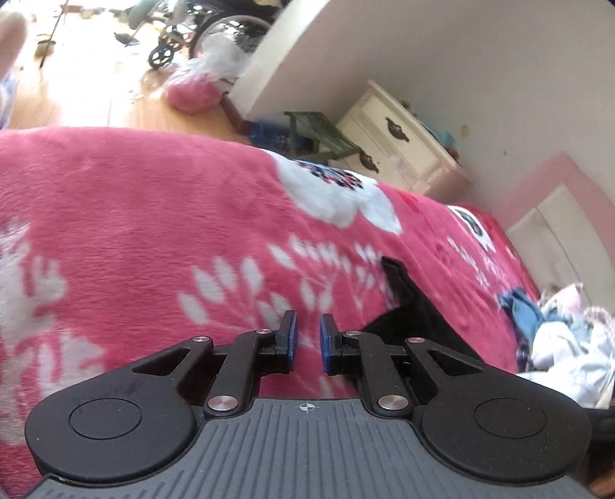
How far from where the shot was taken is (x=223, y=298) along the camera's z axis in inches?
5.48

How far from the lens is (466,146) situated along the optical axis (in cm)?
120.4

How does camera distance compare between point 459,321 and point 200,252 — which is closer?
point 200,252

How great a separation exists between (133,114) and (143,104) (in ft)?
0.339

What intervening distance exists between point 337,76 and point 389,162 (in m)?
0.495

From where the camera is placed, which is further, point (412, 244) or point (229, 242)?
point (412, 244)

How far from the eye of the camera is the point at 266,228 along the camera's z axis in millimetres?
193

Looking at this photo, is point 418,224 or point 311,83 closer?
point 418,224

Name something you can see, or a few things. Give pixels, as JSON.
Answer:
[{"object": "pink blanket", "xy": [480, 264]}]

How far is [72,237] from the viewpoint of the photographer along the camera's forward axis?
0.101 m

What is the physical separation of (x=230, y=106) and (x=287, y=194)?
1.278 metres

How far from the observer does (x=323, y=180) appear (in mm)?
276

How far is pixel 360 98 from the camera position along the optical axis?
1.214 meters

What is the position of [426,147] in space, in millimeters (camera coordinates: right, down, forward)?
(442, -389, 958)

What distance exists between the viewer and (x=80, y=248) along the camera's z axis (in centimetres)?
10.2

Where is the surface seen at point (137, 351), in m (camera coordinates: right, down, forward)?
(-0.069, 0.040, 0.097)

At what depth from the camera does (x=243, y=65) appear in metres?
1.136

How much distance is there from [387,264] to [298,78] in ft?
3.728
